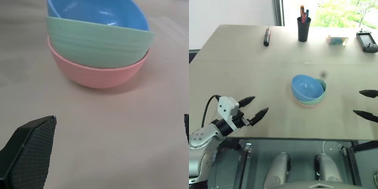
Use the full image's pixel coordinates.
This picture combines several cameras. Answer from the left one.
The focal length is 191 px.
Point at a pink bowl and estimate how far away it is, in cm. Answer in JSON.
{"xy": [101, 72], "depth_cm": 20.6}
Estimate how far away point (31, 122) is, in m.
0.085
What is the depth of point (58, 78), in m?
0.253
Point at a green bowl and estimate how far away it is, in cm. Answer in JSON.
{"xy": [95, 44], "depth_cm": 18.6}
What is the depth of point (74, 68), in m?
0.208
